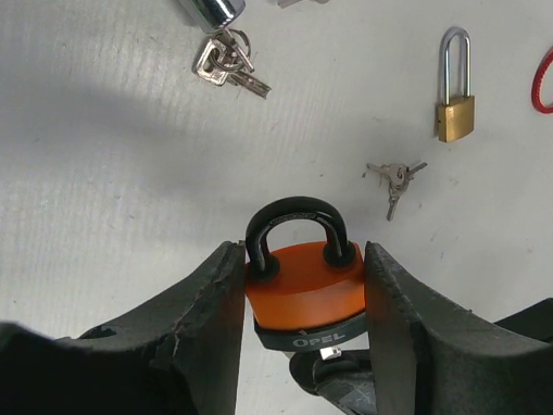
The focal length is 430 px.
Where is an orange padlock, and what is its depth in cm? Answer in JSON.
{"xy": [304, 288], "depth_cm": 14.0}
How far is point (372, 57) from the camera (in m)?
0.244
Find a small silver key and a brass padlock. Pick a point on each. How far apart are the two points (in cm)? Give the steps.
Small silver key: pixel (399, 174), depth ≈ 29.1 cm
Brass padlock: pixel (454, 113), depth ≈ 29.0 cm
Gap across the image ≈ 5.6 cm
Depth gap = 29.1 − 29.0 = 0.1 cm
Straight-line distance = √(gap across the image² + depth gap²) = √(5.6² + 0.1²) = 5.6 cm
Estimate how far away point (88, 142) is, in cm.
17.4
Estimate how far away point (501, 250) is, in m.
0.438
